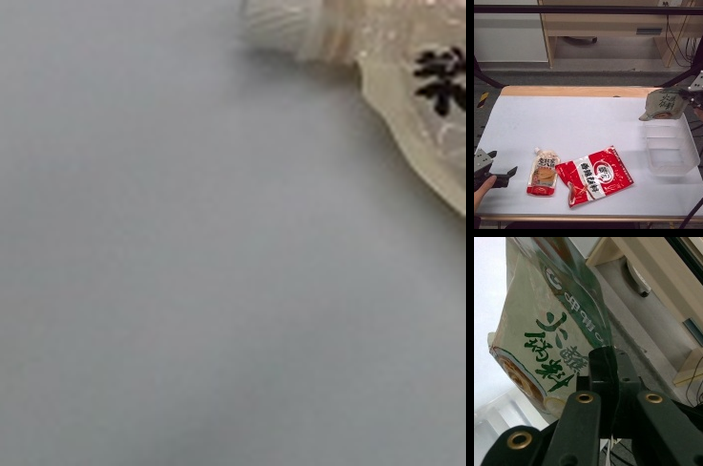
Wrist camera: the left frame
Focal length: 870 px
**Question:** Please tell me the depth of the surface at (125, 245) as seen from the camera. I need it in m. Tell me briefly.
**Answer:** From where the picture was taken, the surface at (125, 245) is about 0.18 metres away.

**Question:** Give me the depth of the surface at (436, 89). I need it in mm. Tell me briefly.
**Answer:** Measured from the camera, the surface at (436, 89) is 198 millimetres away.

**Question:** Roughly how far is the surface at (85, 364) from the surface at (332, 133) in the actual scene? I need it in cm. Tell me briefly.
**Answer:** The surface at (85, 364) and the surface at (332, 133) sit about 8 centimetres from each other.

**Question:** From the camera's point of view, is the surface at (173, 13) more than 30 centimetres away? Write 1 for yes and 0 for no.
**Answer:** 0

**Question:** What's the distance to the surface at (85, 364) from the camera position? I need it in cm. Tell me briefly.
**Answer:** The z-distance from the camera to the surface at (85, 364) is 17 centimetres.

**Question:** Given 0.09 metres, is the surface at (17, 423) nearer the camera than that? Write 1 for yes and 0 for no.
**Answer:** 0

